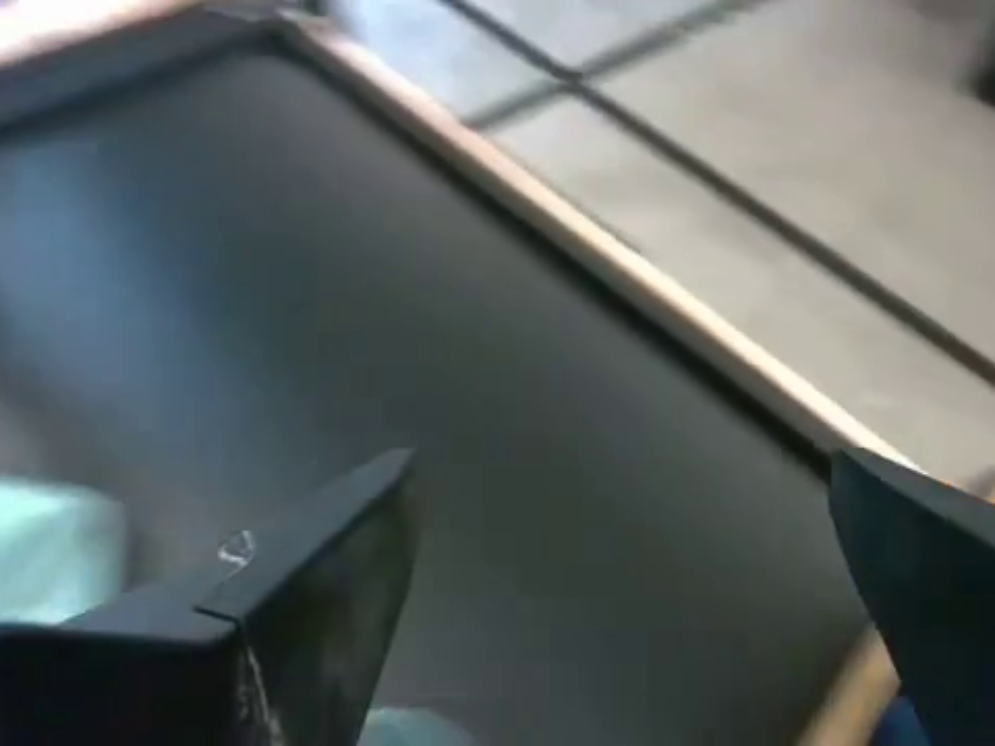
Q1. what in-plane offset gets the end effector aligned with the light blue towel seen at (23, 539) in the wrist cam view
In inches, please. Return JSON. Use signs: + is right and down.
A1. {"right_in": -10.8, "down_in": 5.0}

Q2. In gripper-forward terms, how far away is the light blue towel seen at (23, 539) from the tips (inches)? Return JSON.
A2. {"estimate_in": 6.7}

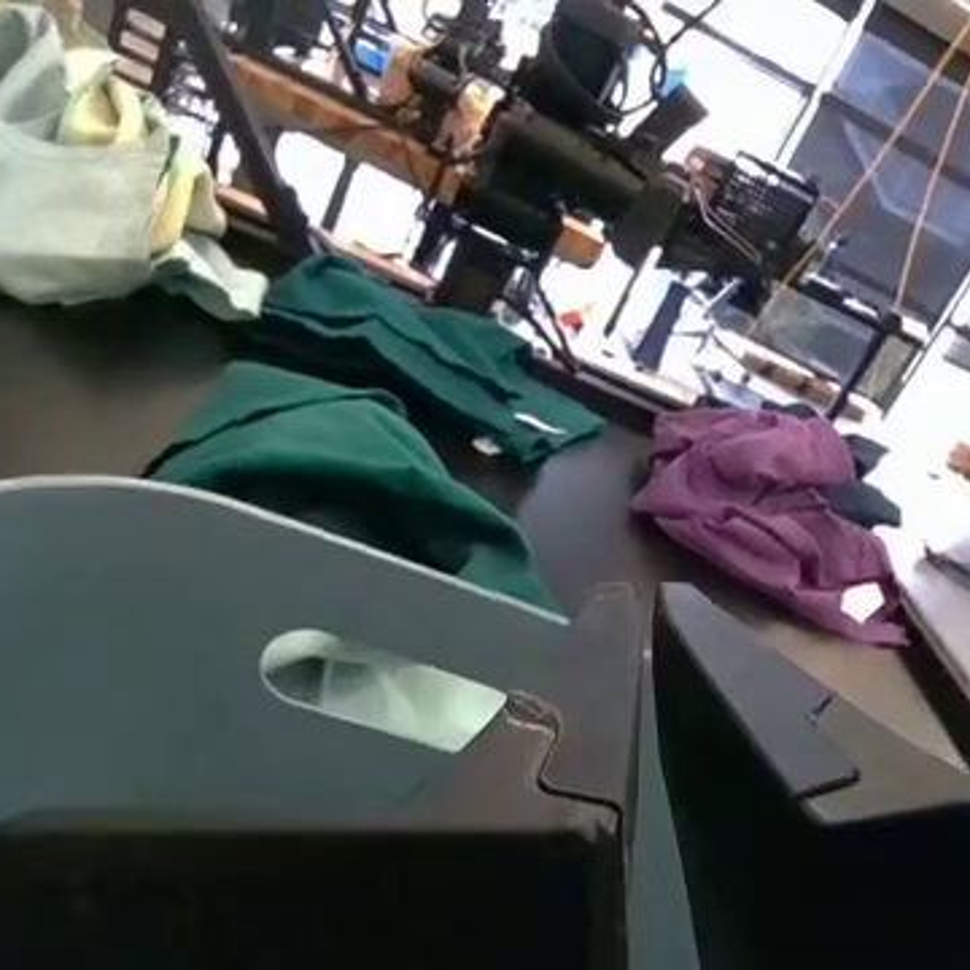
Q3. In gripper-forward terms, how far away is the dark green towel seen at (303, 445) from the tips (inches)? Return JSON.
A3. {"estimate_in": 6.9}

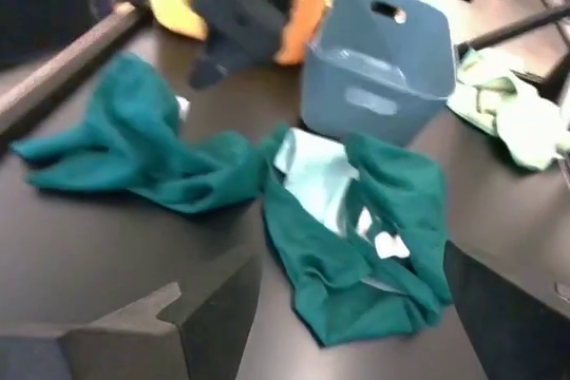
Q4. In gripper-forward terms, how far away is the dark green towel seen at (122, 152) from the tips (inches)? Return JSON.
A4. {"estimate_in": 8.4}

